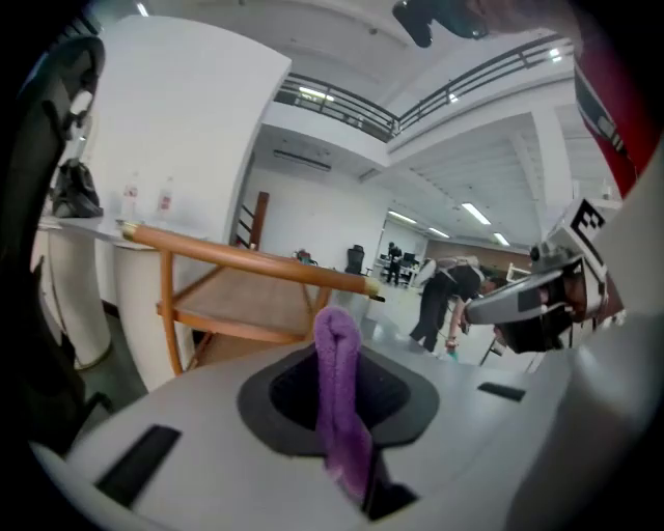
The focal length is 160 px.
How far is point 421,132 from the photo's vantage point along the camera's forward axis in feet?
5.015

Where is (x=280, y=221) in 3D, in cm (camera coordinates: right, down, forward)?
(-112.5, -96.9, 318.2)

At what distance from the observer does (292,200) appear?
3.152 meters

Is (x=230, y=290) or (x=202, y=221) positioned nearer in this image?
(x=230, y=290)

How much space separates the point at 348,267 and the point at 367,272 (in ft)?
1.770

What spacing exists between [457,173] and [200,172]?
3348 millimetres

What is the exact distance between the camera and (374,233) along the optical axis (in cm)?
389.2

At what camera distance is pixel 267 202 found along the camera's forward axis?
1.962m

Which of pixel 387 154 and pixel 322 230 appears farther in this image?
pixel 322 230

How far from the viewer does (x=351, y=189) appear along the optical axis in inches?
135.90

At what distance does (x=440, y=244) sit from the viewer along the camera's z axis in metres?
5.068

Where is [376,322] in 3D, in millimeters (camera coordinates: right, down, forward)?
(508, 661, 1772)

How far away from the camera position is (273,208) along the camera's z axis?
3.079 metres

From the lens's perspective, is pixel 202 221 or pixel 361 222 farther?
pixel 361 222

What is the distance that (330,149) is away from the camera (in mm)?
2184

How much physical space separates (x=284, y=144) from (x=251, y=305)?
3374mm

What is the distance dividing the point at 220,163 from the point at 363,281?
91.6 cm

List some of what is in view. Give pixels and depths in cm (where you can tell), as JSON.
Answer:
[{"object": "trolley", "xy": [244, 302], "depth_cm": 28.7}, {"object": "cloth", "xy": [339, 395]}, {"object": "person", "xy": [441, 302]}]
